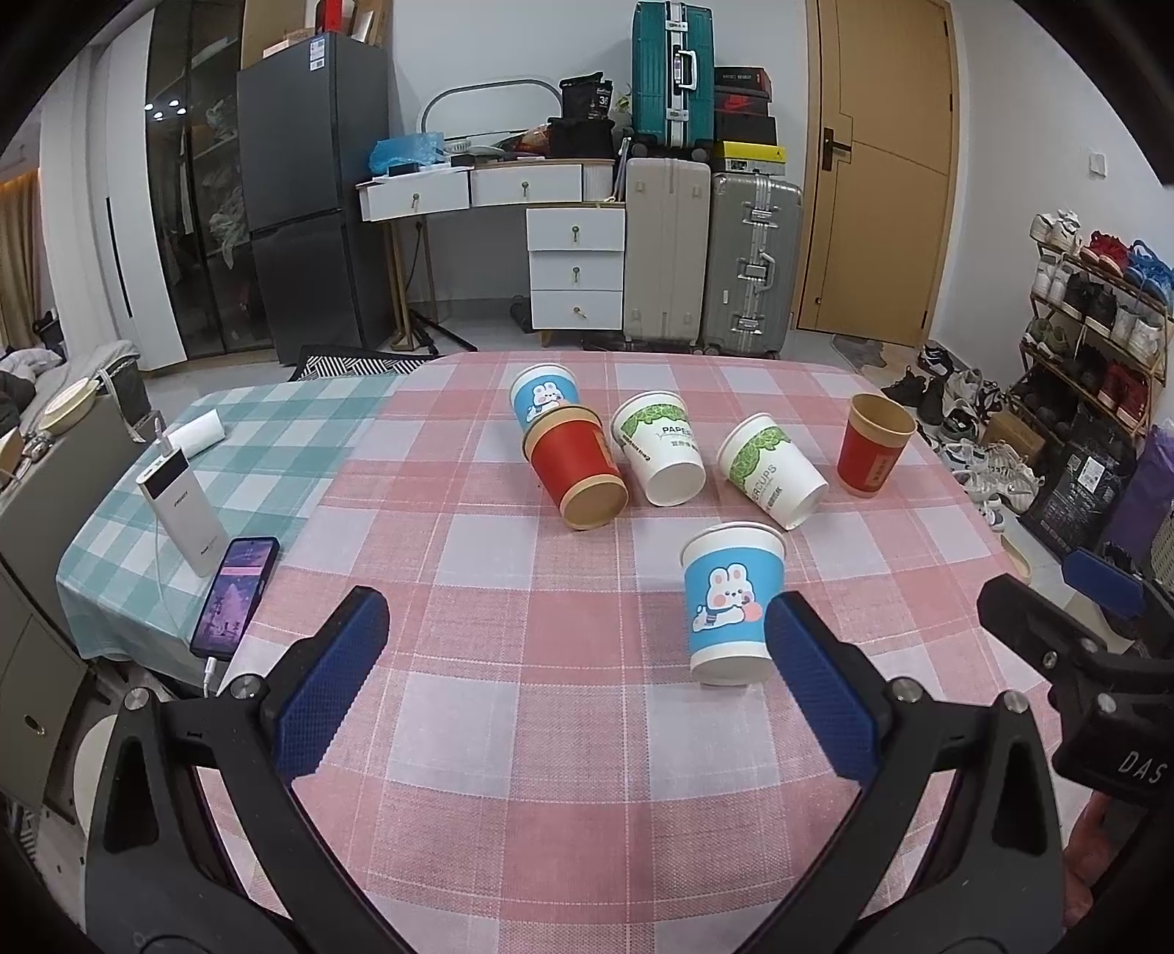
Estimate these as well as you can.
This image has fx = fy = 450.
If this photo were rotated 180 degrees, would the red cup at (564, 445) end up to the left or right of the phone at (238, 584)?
left
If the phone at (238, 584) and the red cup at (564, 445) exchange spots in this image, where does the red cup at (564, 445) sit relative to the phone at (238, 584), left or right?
left
